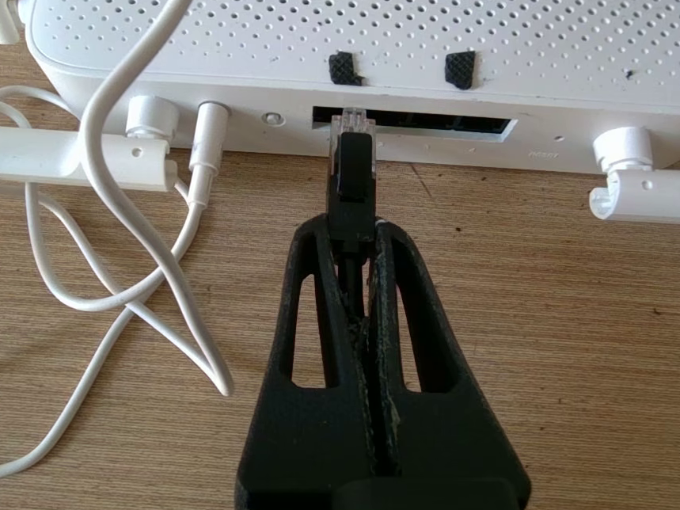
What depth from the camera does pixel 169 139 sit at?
0.134 m

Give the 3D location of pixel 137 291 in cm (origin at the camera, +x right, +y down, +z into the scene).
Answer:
(-5.2, 1.0, 12.8)

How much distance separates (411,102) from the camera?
0.129 meters

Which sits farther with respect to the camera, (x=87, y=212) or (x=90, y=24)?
(x=87, y=212)

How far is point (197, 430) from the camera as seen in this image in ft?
0.427

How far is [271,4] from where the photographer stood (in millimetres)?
132

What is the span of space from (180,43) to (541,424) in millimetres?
137

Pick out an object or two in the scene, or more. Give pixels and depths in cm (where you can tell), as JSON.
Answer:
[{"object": "ethernet cable", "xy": [350, 173]}, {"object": "router", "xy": [400, 36], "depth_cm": 13.1}]

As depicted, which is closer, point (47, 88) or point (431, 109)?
point (431, 109)

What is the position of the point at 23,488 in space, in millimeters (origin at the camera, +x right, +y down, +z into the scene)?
(-81, 59, 123)

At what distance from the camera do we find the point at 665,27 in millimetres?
136

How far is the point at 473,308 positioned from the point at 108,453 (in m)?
0.106

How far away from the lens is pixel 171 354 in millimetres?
136

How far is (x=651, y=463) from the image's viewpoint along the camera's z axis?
137mm

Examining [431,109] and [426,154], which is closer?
[431,109]

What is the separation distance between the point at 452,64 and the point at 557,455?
10.4 centimetres

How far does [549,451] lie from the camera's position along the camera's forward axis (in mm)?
135

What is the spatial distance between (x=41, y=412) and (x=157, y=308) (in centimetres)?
4.0
